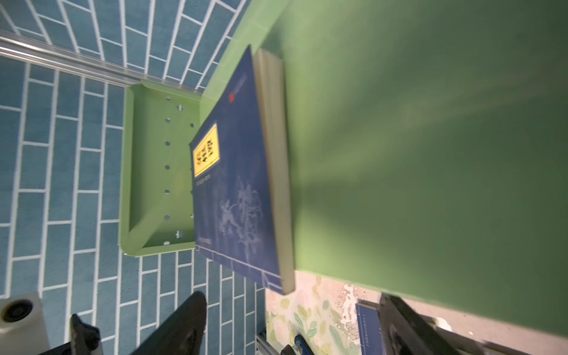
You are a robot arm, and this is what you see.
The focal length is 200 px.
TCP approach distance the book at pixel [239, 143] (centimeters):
7.5
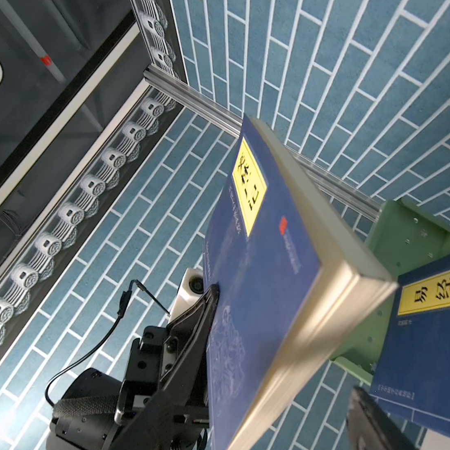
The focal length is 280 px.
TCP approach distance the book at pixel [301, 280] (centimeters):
2.0
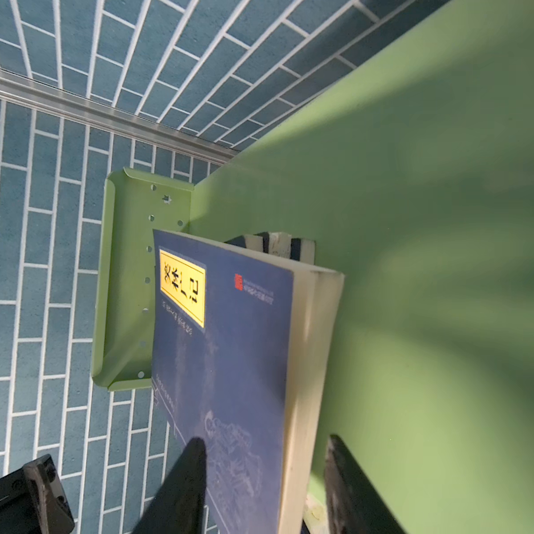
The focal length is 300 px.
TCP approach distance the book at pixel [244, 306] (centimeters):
3.7
